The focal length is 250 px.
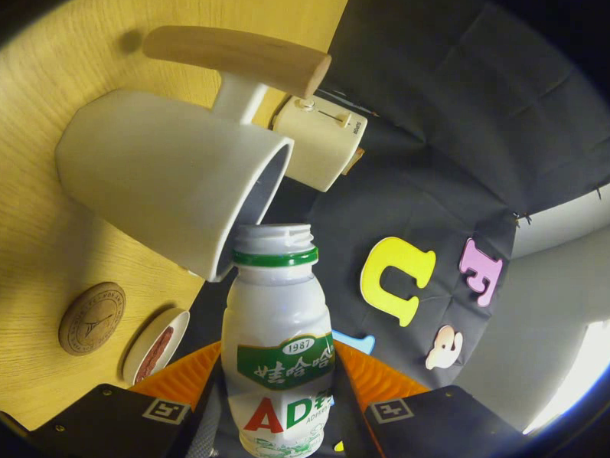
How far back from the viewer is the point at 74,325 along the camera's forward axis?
0.353 feet

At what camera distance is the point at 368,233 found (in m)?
0.778

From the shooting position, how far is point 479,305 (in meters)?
0.831

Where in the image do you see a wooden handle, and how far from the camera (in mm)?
(237, 58), 54 mm

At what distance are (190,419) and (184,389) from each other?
22 millimetres

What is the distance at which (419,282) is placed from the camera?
0.788 metres

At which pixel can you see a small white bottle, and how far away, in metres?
(278,341), 0.089 metres

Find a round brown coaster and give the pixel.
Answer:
[91,318]

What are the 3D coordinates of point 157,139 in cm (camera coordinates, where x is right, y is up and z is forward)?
(-4.7, 3.5, 6.8)

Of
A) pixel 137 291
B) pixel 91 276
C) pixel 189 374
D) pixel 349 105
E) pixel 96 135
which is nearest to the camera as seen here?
pixel 96 135

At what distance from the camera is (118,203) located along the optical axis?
0.068 meters

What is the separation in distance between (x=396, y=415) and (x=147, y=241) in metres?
0.111

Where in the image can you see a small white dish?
(155, 345)

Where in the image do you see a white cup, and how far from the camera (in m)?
[170, 174], 0.066 m

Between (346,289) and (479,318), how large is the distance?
0.679 m

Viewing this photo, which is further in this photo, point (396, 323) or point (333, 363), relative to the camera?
point (396, 323)

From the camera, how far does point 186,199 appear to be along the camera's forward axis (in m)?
0.066

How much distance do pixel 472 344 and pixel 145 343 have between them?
3.859 ft

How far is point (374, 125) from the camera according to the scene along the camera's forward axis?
0.842 meters

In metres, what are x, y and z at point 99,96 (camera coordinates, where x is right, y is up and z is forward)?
(-0.096, 0.079, 0.073)

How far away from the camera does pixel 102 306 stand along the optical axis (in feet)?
0.473

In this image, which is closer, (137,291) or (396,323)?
(137,291)
